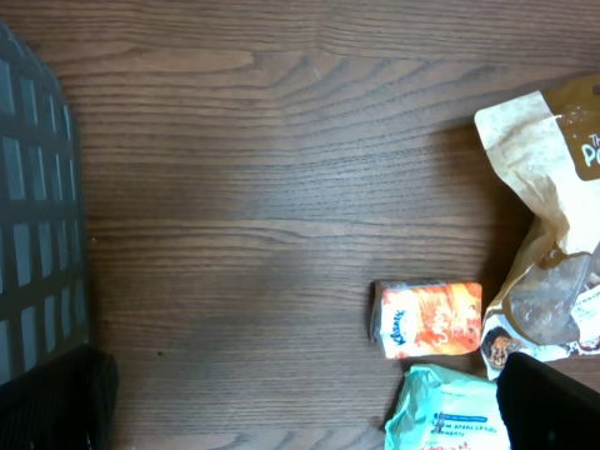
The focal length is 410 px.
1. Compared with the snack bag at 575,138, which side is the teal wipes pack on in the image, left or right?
left
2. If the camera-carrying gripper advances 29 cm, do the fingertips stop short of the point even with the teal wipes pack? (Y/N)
N
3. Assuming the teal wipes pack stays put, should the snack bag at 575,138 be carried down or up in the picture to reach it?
down
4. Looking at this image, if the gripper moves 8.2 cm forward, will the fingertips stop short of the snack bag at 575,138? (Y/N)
Y
